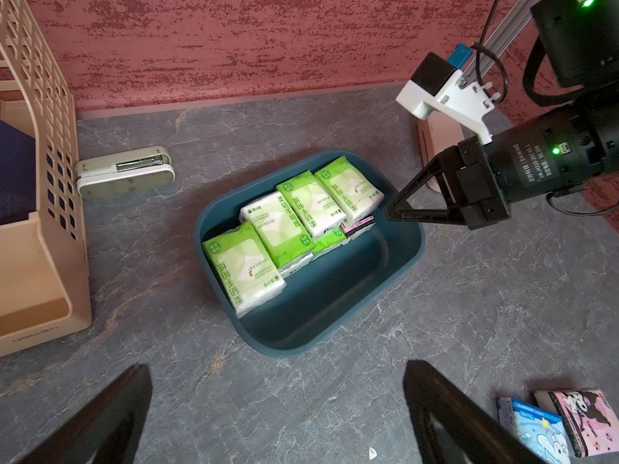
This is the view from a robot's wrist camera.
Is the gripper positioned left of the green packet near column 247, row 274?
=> no
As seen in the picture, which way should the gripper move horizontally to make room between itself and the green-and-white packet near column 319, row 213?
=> left
